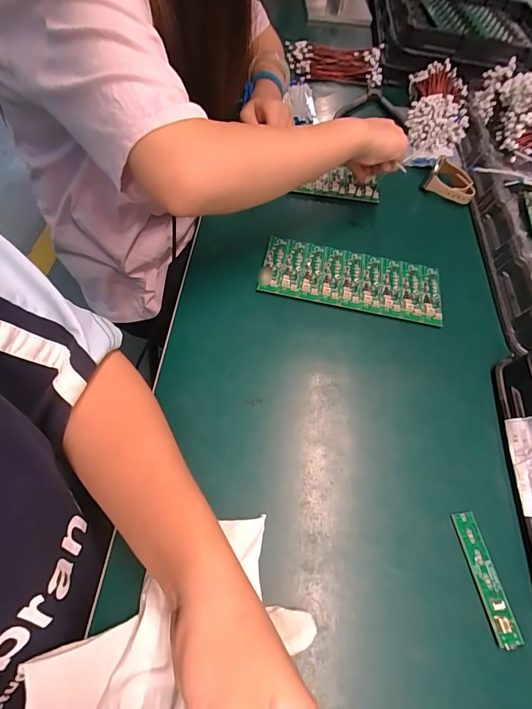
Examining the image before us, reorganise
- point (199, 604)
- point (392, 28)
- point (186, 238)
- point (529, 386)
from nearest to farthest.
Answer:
point (199, 604) < point (529, 386) < point (186, 238) < point (392, 28)

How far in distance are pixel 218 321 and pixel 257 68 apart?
1.492 ft

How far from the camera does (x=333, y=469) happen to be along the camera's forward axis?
30.3cm

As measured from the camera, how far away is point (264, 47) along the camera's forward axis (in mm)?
545

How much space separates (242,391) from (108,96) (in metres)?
0.25

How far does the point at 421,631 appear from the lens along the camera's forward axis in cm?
25.3

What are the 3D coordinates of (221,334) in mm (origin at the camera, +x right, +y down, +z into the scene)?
(-44, -20, 365)

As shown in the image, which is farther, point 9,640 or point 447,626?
point 447,626

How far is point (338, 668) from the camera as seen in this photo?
0.24m

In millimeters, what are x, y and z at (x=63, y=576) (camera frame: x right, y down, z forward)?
(-126, 138, 230)

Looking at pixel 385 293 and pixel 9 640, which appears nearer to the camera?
pixel 9 640

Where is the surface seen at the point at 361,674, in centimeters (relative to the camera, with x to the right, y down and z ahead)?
(6.2, 20.6, 23.9)

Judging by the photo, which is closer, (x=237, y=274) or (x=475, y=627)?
(x=475, y=627)

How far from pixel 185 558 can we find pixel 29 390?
0.15 meters

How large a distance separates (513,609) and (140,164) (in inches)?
16.66

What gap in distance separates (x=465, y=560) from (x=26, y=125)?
61.4 cm

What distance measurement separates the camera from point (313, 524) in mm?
281

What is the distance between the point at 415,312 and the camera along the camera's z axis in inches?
15.18

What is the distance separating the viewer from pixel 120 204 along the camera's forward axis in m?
0.47

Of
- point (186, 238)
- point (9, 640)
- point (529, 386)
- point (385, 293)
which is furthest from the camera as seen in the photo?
point (186, 238)

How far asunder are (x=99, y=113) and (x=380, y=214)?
343 mm

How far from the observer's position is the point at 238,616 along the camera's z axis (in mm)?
177

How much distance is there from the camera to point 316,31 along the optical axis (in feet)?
2.62
